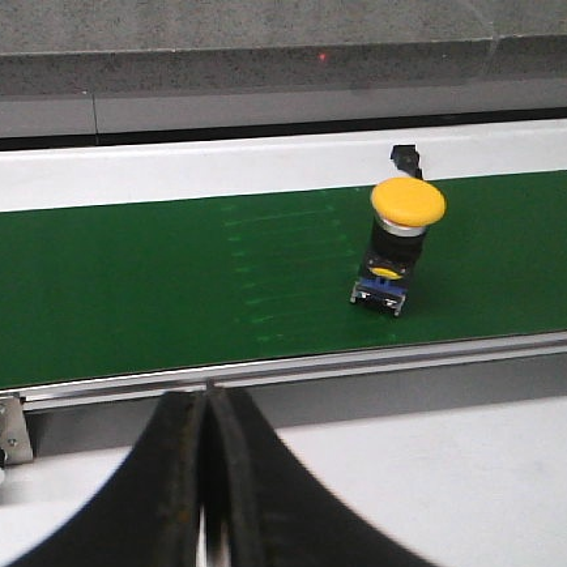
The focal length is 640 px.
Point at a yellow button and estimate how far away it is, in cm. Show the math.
Location: (406, 201)
Endpoints: (371, 201), (444, 201)
Span in pixels = 444 − 371 = 73 px
Physical span ≈ 3.8 cm
Depth = focal length × physical span / span in pixels = 640 × 3.8 / 73 = 33.3 cm
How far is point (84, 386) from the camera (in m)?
0.346
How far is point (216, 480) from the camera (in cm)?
10.3
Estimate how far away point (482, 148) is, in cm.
63.8
